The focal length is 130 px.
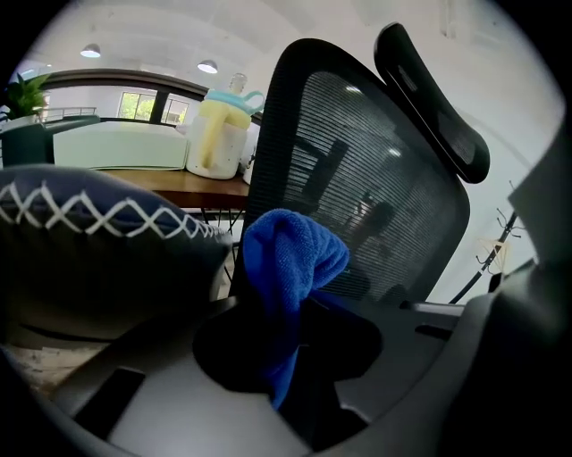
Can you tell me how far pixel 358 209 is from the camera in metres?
0.161

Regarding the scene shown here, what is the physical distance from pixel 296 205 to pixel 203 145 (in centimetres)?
19.1

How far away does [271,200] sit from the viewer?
0.432ft

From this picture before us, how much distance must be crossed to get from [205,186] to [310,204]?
0.571 feet

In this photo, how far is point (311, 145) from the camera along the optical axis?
12.7 cm

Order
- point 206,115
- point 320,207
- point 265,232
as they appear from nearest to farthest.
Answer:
point 265,232
point 320,207
point 206,115

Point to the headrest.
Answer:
(433, 103)

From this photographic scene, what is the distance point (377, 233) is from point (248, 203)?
0.182 meters

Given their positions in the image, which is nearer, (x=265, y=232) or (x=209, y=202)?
(x=265, y=232)

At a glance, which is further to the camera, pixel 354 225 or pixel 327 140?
pixel 354 225

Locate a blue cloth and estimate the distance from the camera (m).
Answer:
[290, 254], 0.081 m

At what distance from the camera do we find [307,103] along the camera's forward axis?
11.0 centimetres

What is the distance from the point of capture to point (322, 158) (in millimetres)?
133

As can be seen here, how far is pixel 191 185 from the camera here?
186 millimetres

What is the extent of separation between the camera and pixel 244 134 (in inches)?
9.07

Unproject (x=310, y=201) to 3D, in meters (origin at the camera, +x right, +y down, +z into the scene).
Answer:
(0.029, -0.029, 0.146)

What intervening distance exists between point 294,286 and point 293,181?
0.101 meters

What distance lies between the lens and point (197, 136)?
19.0 centimetres

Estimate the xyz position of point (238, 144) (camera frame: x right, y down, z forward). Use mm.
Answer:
(-90, -161, 231)
